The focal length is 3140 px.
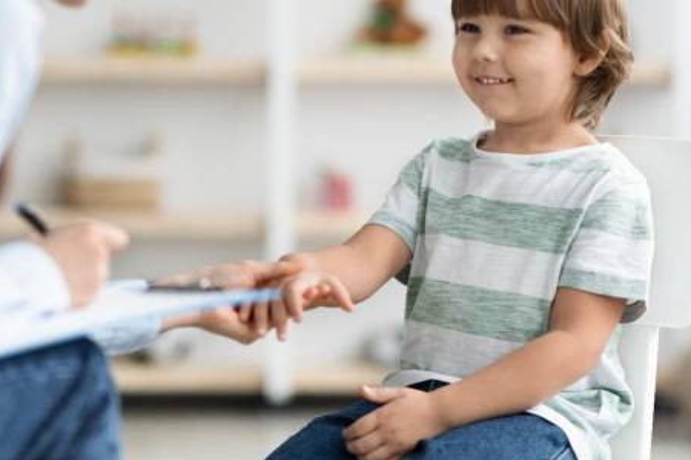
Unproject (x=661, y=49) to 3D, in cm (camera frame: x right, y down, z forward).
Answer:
(80, -46, 796)

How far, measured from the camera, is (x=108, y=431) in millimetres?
2479

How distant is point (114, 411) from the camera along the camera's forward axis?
2512 mm

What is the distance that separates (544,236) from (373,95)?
5106 mm

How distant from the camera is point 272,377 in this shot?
303 inches

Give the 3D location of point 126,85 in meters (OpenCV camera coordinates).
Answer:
(-0.57, -0.38, 8.14)

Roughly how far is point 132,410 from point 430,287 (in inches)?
192

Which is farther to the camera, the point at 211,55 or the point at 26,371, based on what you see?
the point at 211,55

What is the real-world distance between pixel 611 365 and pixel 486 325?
14 centimetres

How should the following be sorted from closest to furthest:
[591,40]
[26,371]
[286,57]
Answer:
[26,371] < [591,40] < [286,57]

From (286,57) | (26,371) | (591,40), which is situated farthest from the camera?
(286,57)

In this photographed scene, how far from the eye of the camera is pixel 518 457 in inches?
111

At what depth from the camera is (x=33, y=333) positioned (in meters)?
2.34

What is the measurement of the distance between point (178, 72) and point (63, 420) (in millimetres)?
5334

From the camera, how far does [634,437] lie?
10.2ft

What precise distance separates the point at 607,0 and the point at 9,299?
88 cm

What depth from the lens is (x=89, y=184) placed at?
7877 millimetres

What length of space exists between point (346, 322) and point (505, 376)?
5.36m

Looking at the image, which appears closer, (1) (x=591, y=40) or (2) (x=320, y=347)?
(1) (x=591, y=40)

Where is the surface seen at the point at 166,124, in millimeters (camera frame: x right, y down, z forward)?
(-465, -273, 8155)

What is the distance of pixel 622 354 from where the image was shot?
3174 millimetres

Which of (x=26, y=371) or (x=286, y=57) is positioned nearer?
(x=26, y=371)

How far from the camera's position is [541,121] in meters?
3.14
